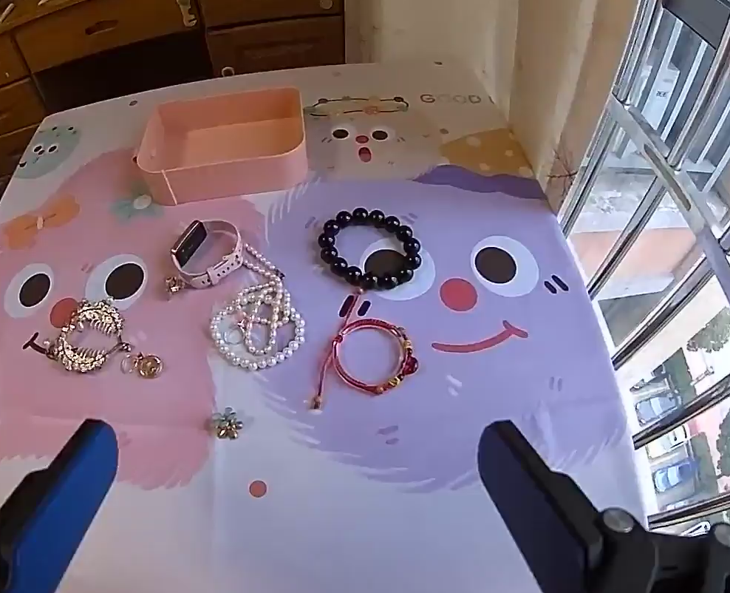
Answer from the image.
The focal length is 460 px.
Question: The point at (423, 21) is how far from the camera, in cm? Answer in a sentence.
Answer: The point at (423, 21) sits 55.5 cm from the camera.

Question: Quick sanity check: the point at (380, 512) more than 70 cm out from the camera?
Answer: No

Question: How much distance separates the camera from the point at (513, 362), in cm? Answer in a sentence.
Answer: The point at (513, 362) appears at a camera distance of 35.5 cm.

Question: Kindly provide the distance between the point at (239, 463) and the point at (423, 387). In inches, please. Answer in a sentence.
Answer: The point at (239, 463) and the point at (423, 387) are 5.9 in apart.

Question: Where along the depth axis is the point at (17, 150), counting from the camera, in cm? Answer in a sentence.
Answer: From where the picture was taken, the point at (17, 150) is about 101.4 cm away.

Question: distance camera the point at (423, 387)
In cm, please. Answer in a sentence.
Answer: The depth of the point at (423, 387) is 34.3 cm.

